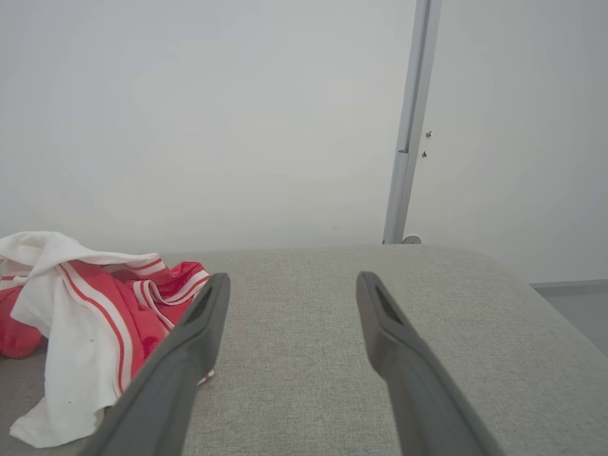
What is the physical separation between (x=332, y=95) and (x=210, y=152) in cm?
23.3

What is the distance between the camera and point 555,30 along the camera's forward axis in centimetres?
59.4

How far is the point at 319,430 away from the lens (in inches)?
9.21

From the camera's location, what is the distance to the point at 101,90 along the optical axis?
476mm

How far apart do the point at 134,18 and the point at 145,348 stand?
46.4 centimetres

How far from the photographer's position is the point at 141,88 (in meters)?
0.49

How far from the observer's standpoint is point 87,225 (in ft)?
1.88

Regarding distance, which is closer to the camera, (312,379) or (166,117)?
(312,379)

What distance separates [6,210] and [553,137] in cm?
110.6

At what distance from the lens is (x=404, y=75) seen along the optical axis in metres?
0.55

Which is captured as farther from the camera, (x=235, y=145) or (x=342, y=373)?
(x=235, y=145)

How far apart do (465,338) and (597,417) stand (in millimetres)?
109

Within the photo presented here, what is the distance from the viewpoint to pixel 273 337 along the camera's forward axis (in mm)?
307

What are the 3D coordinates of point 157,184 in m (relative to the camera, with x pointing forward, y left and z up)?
(0.562, 0.268, 0.079)

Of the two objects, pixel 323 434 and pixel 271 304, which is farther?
pixel 271 304

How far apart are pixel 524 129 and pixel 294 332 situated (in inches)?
26.30

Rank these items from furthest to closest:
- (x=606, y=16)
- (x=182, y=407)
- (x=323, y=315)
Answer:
(x=606, y=16) → (x=323, y=315) → (x=182, y=407)

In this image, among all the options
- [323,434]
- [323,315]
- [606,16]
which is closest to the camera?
[323,434]

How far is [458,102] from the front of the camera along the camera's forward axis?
631mm

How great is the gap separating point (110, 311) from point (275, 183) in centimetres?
39.4

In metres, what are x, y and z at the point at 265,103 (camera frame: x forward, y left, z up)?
(0.531, 0.066, 0.211)

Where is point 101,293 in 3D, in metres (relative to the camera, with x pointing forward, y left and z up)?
(0.260, 0.173, -0.056)

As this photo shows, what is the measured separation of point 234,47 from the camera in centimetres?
48.4
